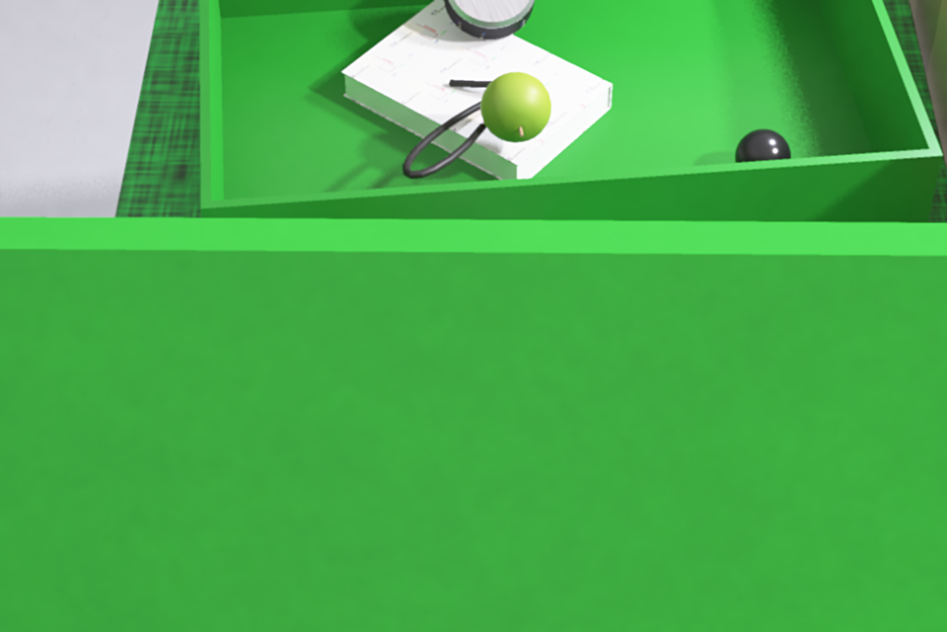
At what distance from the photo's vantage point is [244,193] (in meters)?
1.734

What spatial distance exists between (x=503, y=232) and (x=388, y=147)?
0.929 metres

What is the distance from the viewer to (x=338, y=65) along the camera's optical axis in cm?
185.4

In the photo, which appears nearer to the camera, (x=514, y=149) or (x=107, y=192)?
(x=514, y=149)

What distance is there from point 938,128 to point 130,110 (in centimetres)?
141.4

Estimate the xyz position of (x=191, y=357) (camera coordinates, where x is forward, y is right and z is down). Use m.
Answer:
(0.902, -0.130, 0.019)

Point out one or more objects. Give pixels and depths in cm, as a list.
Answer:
- book [428, 101]: 177.4 cm

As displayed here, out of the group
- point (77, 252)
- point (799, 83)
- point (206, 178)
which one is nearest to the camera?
point (77, 252)

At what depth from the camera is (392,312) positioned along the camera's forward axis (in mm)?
877

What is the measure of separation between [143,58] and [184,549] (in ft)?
6.724

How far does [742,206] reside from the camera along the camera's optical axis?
5.282ft

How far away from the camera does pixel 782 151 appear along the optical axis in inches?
67.22

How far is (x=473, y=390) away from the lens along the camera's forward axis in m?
0.915

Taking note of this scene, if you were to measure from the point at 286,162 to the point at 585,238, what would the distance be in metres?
0.939

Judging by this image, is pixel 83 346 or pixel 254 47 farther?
pixel 254 47

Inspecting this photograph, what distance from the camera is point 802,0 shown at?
6.296 ft

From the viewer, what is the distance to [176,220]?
0.863 meters

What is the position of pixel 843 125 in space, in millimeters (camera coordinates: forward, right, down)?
(1792, 339, -174)
